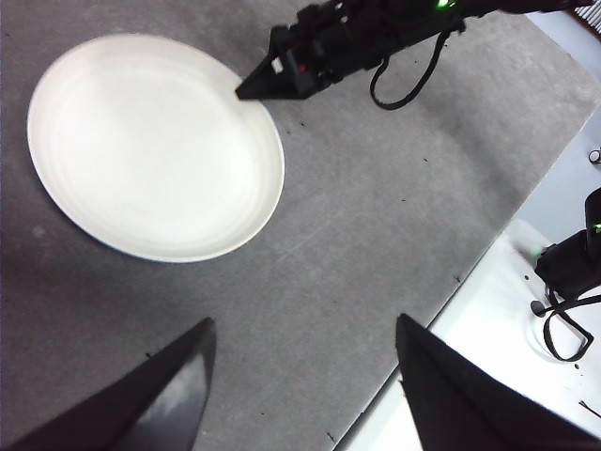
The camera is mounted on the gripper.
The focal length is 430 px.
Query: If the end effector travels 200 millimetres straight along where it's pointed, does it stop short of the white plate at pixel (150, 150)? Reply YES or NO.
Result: YES
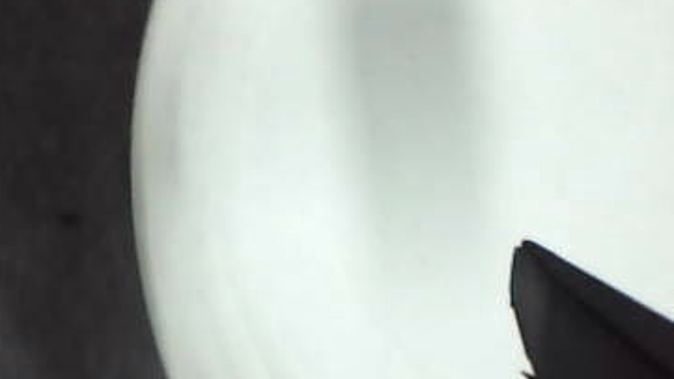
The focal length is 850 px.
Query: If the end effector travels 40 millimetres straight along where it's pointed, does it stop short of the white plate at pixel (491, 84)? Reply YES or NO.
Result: YES
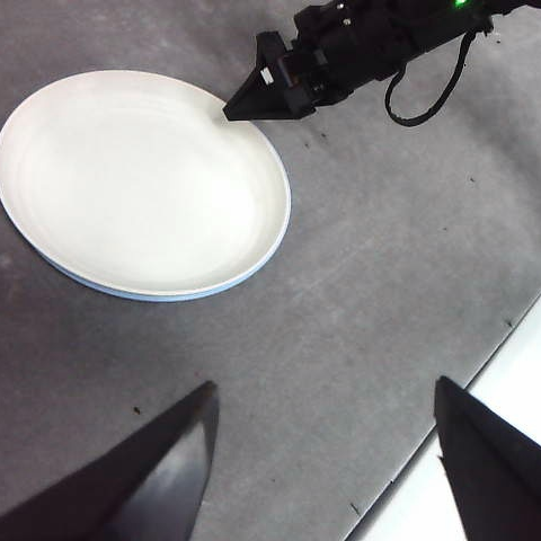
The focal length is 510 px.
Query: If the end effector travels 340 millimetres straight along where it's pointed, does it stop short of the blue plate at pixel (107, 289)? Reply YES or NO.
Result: NO
